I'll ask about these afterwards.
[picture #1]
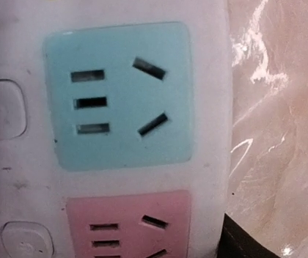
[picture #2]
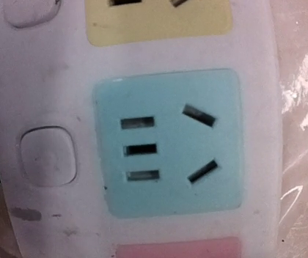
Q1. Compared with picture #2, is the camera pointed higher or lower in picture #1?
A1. Lower.

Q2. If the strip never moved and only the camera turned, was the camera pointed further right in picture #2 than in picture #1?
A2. No.

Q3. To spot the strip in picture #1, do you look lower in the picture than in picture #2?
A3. No.

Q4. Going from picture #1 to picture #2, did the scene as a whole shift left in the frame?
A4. No.

